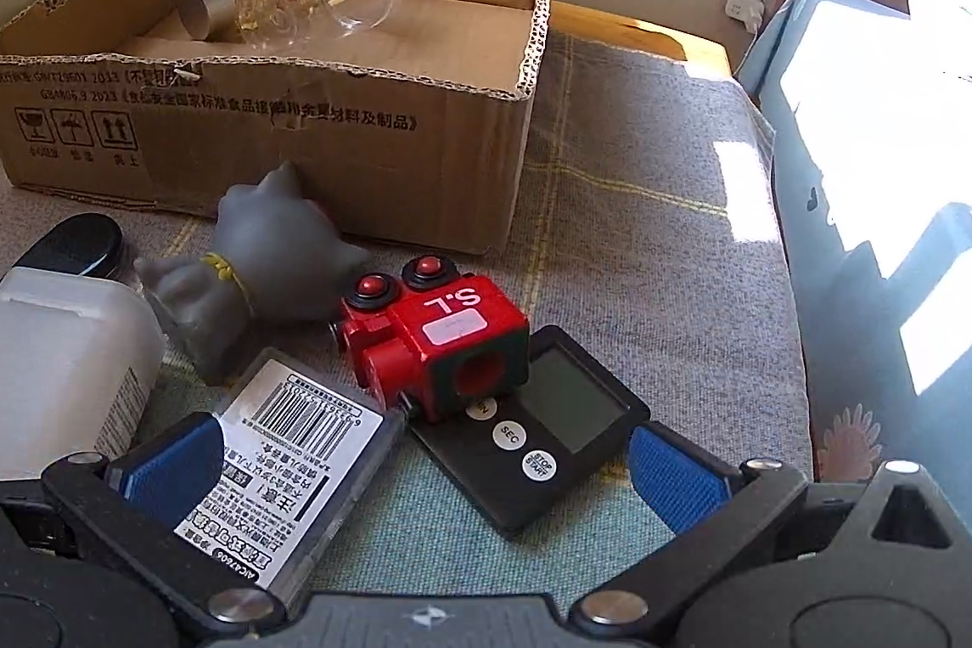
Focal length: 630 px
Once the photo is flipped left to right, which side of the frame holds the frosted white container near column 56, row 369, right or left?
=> right
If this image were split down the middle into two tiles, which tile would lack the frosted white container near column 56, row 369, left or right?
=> right
